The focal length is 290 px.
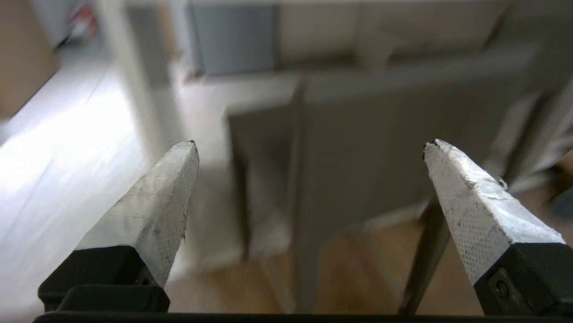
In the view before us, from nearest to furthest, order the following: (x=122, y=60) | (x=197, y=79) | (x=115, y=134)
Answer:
(x=122, y=60) < (x=115, y=134) < (x=197, y=79)

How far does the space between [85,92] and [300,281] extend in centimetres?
228.3

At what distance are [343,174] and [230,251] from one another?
801 millimetres

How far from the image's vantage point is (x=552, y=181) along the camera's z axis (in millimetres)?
1386

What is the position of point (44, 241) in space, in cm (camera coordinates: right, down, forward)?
(-89.9, 28.1, 106.9)

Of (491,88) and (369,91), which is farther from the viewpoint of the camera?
(491,88)

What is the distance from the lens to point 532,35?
72.1 centimetres

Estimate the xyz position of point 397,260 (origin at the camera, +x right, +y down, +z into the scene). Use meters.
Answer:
(0.394, 0.340, 1.039)

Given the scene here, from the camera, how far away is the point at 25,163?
56.52 inches

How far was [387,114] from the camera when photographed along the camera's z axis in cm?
33.0

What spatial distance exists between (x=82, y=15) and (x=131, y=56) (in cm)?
368.0

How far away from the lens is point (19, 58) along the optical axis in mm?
1963

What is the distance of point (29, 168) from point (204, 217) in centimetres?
95.7

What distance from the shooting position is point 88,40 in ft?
9.857

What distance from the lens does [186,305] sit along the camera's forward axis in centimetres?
89.0

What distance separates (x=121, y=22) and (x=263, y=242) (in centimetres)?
81.1

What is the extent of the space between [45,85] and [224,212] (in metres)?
1.981

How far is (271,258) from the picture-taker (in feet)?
3.389

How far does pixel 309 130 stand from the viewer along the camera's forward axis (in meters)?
0.298

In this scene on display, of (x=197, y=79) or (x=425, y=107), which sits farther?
(x=197, y=79)

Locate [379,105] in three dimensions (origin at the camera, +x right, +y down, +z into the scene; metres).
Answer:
(0.100, -0.064, 0.315)

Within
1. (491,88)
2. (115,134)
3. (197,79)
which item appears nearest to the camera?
(491,88)

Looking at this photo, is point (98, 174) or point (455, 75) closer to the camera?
point (455, 75)
